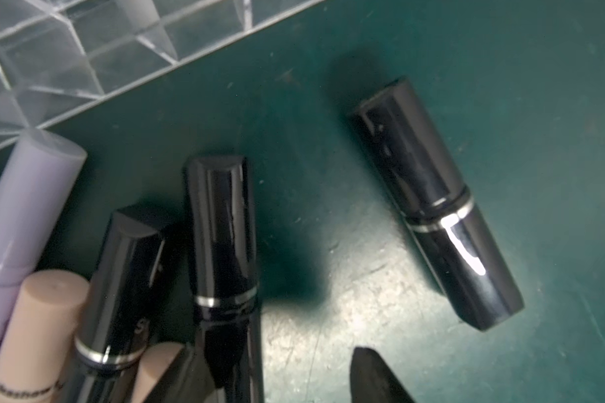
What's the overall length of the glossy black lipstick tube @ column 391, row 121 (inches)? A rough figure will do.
approximately 3 inches
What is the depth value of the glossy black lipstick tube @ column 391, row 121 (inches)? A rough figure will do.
approximately 4 inches
